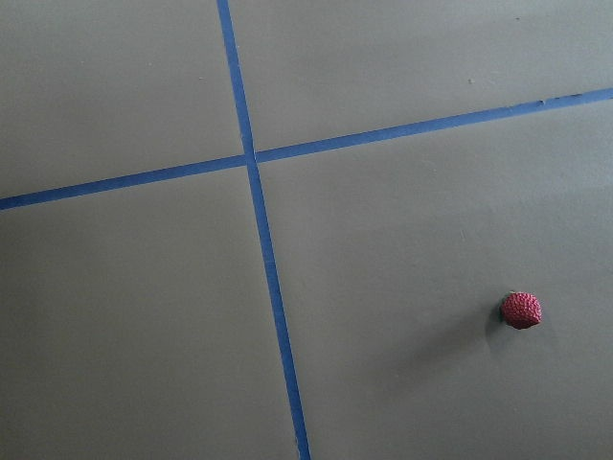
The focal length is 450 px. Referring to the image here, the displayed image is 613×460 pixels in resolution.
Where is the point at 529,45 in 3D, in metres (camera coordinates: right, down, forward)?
(0.198, -0.167, 0.397)

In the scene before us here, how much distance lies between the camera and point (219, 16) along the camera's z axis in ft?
1.303

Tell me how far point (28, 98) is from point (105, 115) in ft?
0.236

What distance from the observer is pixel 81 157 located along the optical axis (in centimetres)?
39.4

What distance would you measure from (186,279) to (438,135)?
10.06 inches

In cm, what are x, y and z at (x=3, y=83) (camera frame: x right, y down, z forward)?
(-27.1, -13.3, 39.6)

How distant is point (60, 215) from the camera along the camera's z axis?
393 millimetres

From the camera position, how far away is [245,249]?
39.2 cm

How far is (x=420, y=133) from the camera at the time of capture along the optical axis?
39.5 cm

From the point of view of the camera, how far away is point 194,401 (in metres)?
0.387

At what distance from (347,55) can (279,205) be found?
0.482ft

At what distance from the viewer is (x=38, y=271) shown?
391 millimetres

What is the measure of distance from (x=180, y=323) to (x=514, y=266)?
29.7 cm

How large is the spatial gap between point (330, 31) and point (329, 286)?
22.7 cm

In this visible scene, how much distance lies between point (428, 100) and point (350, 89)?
70mm

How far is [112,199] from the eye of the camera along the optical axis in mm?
393

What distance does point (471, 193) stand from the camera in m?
0.393

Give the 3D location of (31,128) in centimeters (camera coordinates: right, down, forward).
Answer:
(-24.5, -9.2, 39.5)
